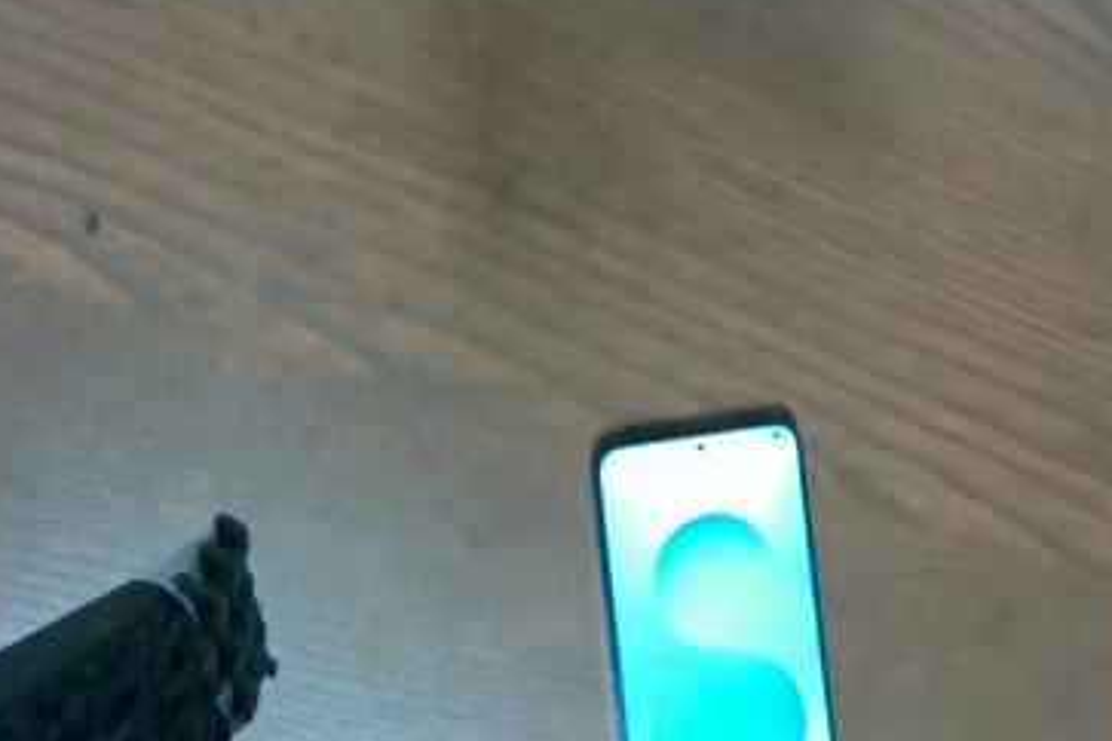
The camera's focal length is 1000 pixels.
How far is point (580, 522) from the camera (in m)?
0.33
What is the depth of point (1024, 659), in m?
0.39
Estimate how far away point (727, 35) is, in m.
0.37
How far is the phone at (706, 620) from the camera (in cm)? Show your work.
Actual size ≈ 7.5 cm
Endpoints: (610, 630), (820, 609)
Apparent size = √((820 − 610)² + (630 − 609)²) = 211 px
Depth = focal length × actual size / apparent size = 1000 × 7.5 / 211 = 35.5 cm
